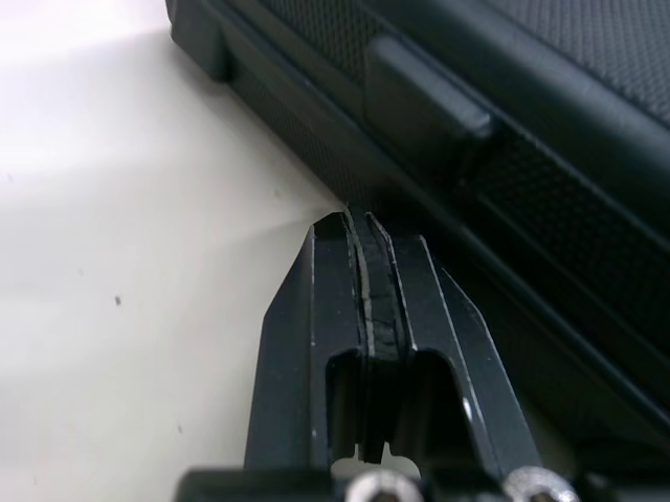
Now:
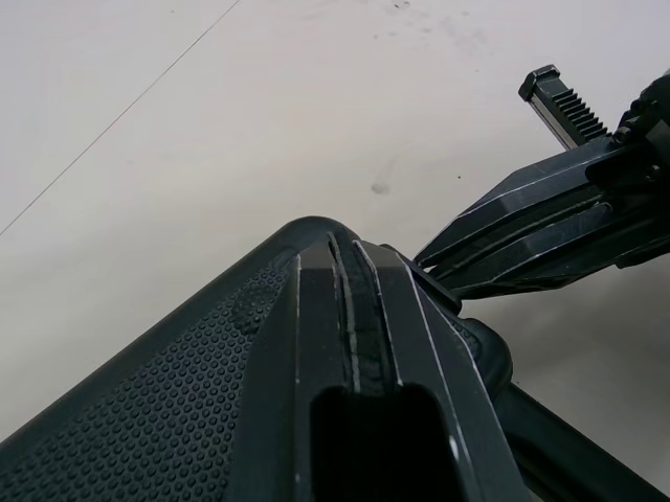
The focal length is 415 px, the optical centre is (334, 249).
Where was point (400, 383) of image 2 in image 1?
on the gripper
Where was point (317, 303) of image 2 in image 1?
on the gripper
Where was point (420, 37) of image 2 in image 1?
out of view
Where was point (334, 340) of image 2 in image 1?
on the gripper
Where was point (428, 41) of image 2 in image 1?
out of view
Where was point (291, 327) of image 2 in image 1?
on the gripper
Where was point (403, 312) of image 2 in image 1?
on the gripper
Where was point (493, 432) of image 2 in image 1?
on the gripper
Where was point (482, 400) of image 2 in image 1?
on the gripper
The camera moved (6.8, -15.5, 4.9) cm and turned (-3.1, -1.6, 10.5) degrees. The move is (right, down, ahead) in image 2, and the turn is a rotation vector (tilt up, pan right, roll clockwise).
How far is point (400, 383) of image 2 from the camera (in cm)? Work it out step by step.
Same point in image 1: it moves with the camera, so can't triangulate
Estimated depth ≈ 5.6 cm
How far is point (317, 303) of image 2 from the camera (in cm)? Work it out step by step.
Same point in image 1: it moves with the camera, so can't triangulate
Estimated depth ≈ 6.5 cm
